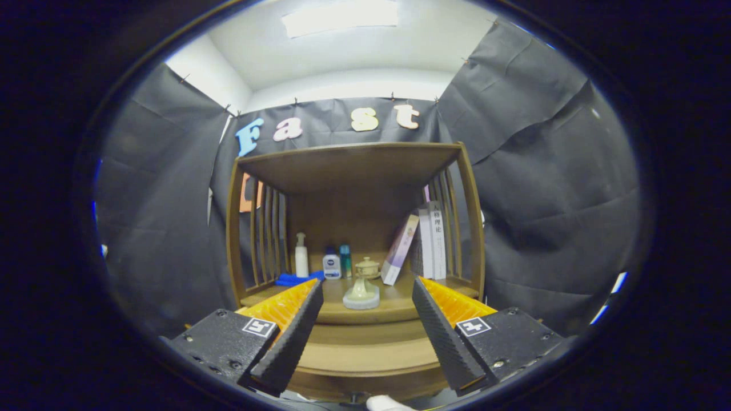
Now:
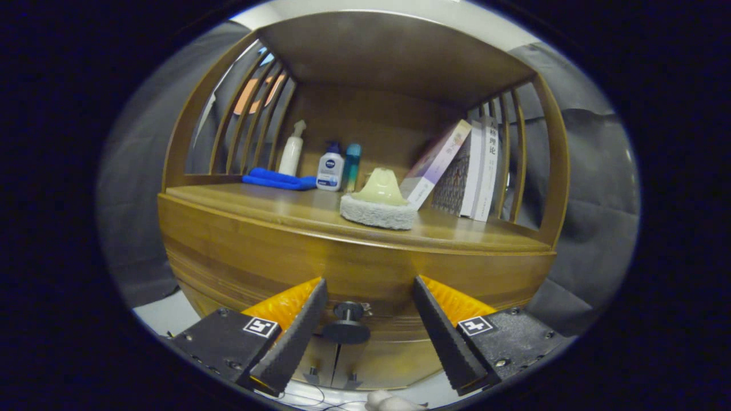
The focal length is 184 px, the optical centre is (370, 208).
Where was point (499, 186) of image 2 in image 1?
[449, 252]
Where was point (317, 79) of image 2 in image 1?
[300, 191]
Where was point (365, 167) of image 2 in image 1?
[355, 259]
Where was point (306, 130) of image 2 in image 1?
[306, 237]
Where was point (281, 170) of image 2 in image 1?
[298, 273]
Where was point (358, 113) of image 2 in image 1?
[339, 216]
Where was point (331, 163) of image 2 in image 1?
[331, 262]
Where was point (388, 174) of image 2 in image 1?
[361, 284]
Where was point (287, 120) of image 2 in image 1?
[289, 226]
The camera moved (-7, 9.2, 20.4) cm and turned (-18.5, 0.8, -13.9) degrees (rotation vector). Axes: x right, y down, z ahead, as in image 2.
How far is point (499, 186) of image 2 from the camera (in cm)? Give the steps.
In image 1: (449, 252)
Lens distortion: too large to triangulate
Estimated depth ≈ 30.2 cm
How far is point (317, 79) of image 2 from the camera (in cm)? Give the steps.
In image 1: (300, 191)
Lens distortion: too large to triangulate
Estimated depth ≈ 38.0 cm
